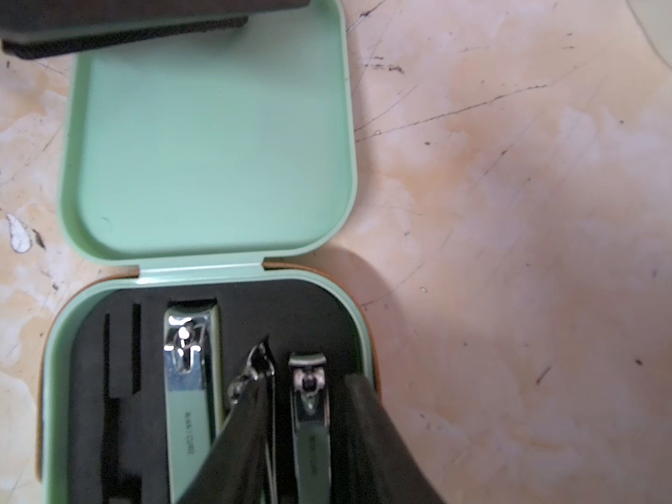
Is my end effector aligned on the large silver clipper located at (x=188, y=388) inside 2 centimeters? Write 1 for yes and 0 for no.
0
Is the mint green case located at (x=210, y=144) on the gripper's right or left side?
Left.
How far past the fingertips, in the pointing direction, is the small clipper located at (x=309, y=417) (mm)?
6 millimeters.
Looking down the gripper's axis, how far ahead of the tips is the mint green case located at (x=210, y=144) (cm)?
5.8 centimeters.
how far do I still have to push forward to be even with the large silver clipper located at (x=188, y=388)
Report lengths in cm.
0.9 centimeters.
